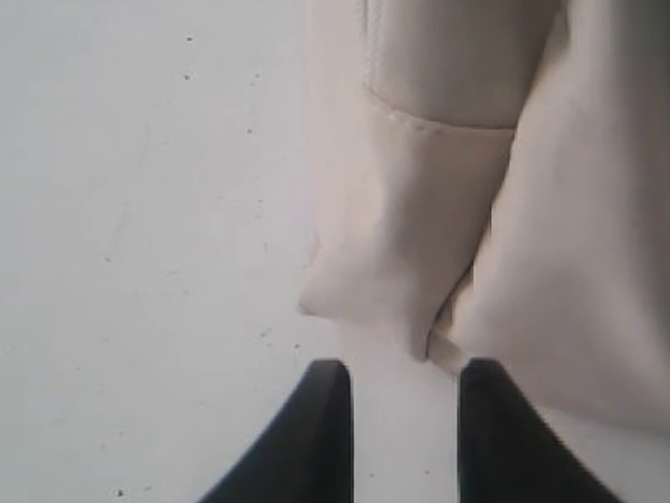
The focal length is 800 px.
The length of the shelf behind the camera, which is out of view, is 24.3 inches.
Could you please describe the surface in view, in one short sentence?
It is a white surface with small dark specks scattered over it.

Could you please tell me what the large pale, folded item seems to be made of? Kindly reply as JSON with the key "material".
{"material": "fabric"}

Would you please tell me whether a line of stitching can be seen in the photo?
Yes, it can.

Can you tell how much farther the camera is from the spot at pixel (15, 9) than from the spot at pixel (359, 246) (cm)? Tell me briefly.
Around 22.5 cm deeper.

From where this photo was taken, how far away is the spot @ (411, 174) (cm)? Tell me briefly.
It's about 15.5 cm away.

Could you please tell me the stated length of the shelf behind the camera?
The shelf's stated length is 24.3 inches.

is the spot at pixel (221, 380) closer than 40 cm to the camera
yep

